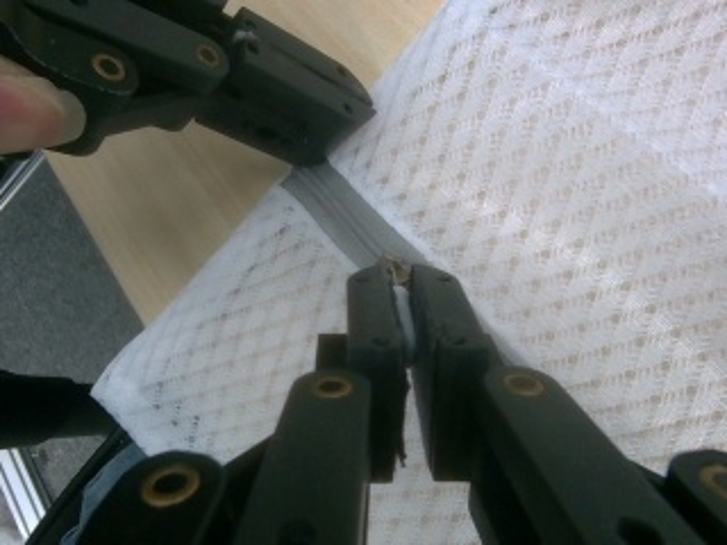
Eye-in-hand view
> Estimate the distance from the camera to pixel 541,282.
12.4cm
> Tell me the distance between the camera and pixel 541,241.
12.5cm
> Camera distance of pixel 210,126?
11.7cm
> Which is at less depth: pixel 646,294 or pixel 196,353?
Pixel 646,294
> So how far away from us is pixel 550,323 in this picture?
12.3cm
> How far is pixel 541,282 away from pixel 210,126?
9.0cm
> How far is pixel 603,273 from where the picture was taken?
12.0cm
